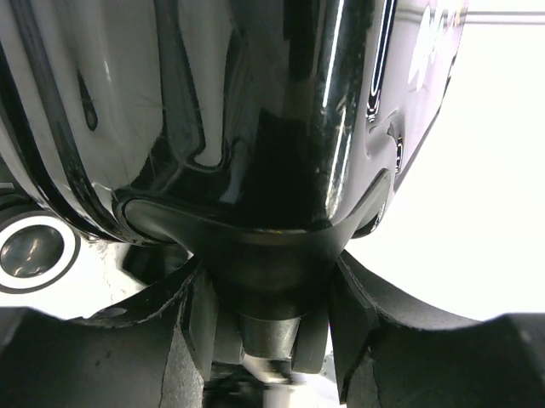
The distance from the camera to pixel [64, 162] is 10.7 cm.
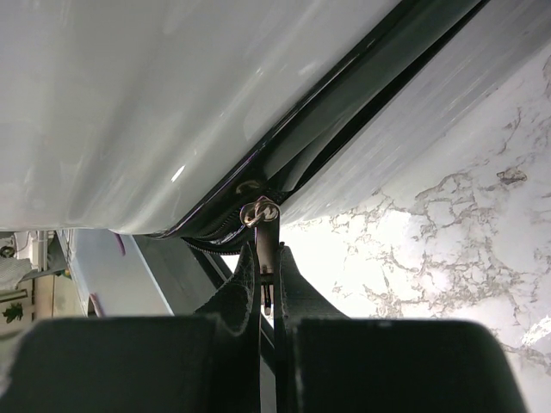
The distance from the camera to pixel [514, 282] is 17.7 cm.
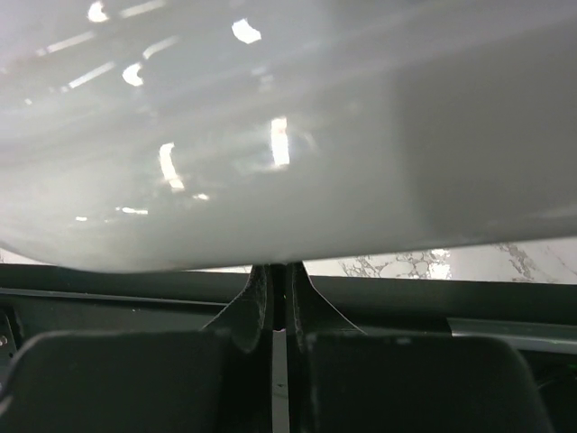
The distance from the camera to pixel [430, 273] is 24.7 cm.
